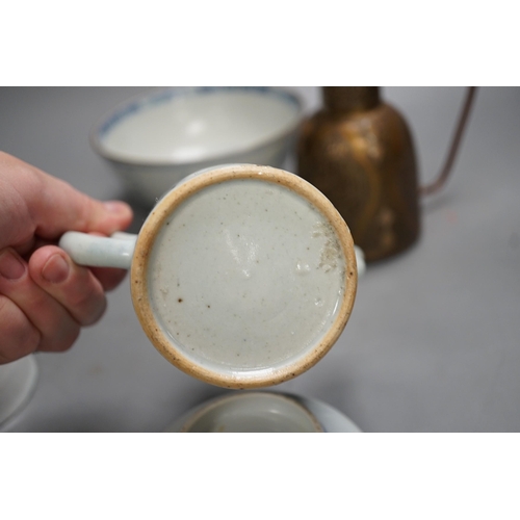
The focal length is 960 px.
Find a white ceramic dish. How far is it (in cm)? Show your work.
Pixel: (195, 133)
Edge pixels: (97, 150), (301, 114)
Apparent size = sqrt((301 - 97)**2 + (150 - 114)**2) = 207 px
Physical size ~ 15.6 cm
Depth = focal length * physical size / apparent size = 960 * 15.6 / 207 = 72.3 cm
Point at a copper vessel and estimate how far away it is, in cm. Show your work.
Pixel: (364, 167)
Edge pixels: (331, 86), (395, 253)
Apparent size = sqrt((395 - 331)**2 + (253 - 86)**2) = 179 px
Physical size ~ 10.9 cm
Depth = focal length * physical size / apparent size = 960 * 10.9 / 179 = 58.5 cm
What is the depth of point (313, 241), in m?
0.41
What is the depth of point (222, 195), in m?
0.41
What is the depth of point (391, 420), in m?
0.50
